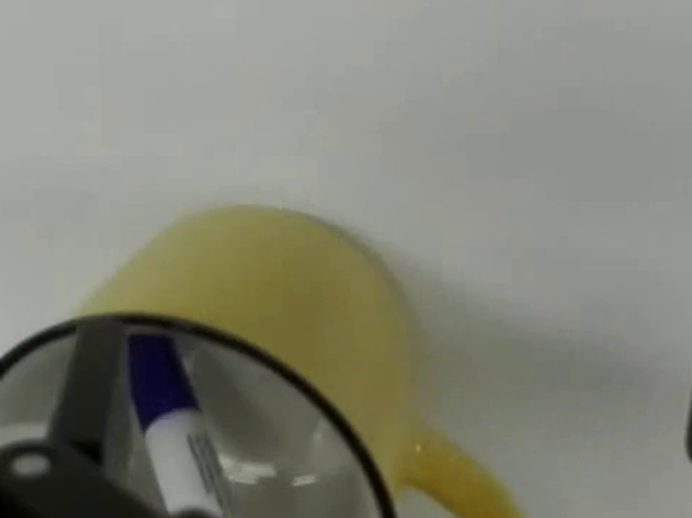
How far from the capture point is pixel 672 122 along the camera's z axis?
0.835 ft

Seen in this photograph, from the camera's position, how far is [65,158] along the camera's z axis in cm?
28.1

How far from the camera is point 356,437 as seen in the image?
199mm

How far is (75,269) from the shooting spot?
29.4 centimetres

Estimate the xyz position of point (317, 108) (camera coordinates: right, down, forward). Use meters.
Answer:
(-0.008, -0.038, 0.265)

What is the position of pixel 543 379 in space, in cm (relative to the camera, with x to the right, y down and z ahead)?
(5.1, 3.2, 28.7)

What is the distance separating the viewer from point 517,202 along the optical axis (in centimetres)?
26.8

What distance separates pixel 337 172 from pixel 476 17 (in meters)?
0.05

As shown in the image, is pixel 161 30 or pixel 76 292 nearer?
pixel 161 30

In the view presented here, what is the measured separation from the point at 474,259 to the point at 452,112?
0.04 meters

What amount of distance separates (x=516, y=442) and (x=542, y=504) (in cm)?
2.1

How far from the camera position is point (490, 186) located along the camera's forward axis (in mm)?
267

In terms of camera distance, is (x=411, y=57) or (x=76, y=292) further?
(x=76, y=292)

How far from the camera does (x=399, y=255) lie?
0.28 meters

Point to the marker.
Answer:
(188, 454)

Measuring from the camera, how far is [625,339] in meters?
0.28
